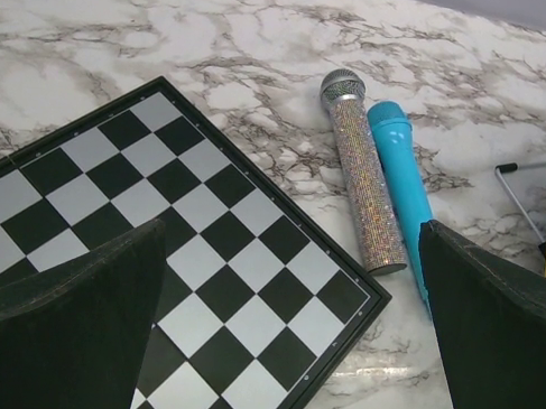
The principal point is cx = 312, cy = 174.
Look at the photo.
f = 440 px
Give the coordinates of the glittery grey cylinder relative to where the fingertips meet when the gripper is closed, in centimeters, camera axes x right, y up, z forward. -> 7.0, -5.0, 24.9
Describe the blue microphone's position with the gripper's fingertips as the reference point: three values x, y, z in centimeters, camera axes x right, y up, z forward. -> 9.0, 7.2, 31.9
